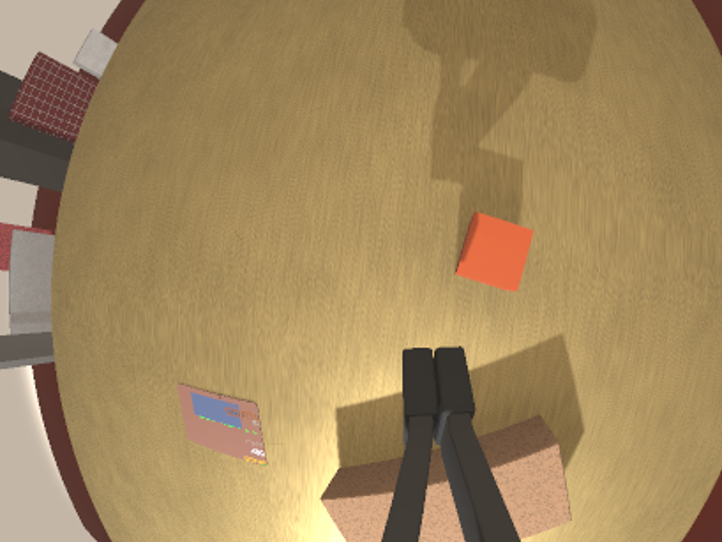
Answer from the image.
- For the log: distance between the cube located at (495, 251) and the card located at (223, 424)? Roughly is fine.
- Approximately 222 millimeters.
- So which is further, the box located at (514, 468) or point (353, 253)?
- Point (353, 253).
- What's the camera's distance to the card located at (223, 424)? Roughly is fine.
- Approximately 198 millimeters.
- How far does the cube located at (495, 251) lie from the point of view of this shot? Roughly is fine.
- Approximately 127 millimeters.
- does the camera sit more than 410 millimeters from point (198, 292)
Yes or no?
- No.
